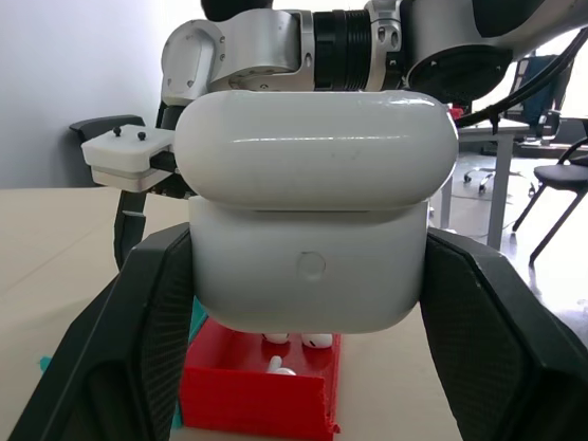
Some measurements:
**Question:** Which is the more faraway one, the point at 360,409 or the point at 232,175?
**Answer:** point at 360,409

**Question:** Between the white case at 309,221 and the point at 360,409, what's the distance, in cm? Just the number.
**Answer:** 18.7

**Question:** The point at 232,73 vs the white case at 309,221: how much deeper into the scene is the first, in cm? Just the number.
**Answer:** 18.3

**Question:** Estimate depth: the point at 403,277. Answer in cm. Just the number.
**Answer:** 8.6

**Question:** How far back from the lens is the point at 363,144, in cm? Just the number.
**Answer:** 7.5

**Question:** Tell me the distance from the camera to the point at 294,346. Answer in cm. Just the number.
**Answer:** 28.0

